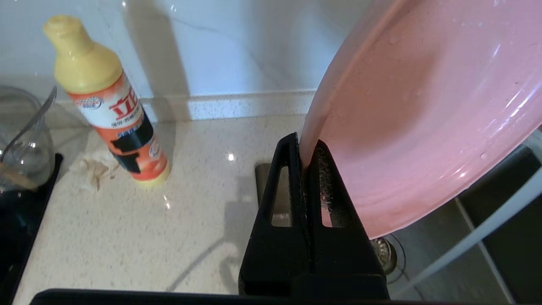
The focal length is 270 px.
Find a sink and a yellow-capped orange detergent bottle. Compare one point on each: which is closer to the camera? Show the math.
Sink: pixel (491, 253), depth ≈ 55.8 cm
Yellow-capped orange detergent bottle: pixel (105, 97), depth ≈ 27.8 cm
Compare the depths: 27.8 < 55.8
Closer to the camera: yellow-capped orange detergent bottle
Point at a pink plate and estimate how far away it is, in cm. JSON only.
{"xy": [423, 110], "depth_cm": 17.6}
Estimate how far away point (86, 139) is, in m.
0.439
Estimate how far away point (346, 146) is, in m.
0.164
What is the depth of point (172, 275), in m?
0.326
